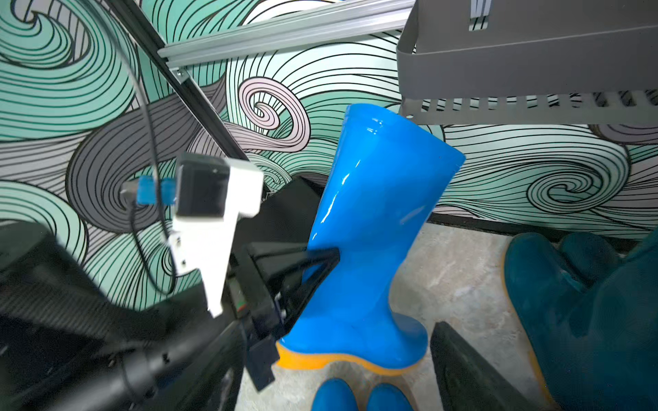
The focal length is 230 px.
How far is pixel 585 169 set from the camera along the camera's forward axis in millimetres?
348

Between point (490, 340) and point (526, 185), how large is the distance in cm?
25.7

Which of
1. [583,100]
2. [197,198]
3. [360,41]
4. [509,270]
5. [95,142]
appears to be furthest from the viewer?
[95,142]

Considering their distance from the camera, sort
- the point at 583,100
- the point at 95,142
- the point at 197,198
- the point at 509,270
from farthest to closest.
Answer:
the point at 95,142 → the point at 509,270 → the point at 583,100 → the point at 197,198

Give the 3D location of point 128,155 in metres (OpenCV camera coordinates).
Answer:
(-0.386, -0.091, 0.455)

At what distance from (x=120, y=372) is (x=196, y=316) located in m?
0.043

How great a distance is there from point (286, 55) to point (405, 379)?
0.533m

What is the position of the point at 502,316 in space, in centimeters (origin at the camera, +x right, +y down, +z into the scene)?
(29.0, 17.2, 38.0)

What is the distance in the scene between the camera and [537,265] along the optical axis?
1.155 feet

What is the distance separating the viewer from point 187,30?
42.0 cm

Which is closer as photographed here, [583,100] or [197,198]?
[197,198]

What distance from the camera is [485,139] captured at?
1.230ft

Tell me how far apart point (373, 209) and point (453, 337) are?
14.7 centimetres

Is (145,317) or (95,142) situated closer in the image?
(145,317)

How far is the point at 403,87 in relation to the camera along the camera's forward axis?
0.653ft

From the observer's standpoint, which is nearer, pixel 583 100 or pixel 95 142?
pixel 583 100

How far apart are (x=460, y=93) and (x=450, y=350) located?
0.178 metres

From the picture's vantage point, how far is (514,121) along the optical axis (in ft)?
0.616

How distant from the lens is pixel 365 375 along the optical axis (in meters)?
0.390

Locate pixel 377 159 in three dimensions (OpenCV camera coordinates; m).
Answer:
(0.043, -0.038, 0.203)

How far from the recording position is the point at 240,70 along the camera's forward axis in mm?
443

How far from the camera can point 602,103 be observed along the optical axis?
167 mm

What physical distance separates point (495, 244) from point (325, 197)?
1.348ft
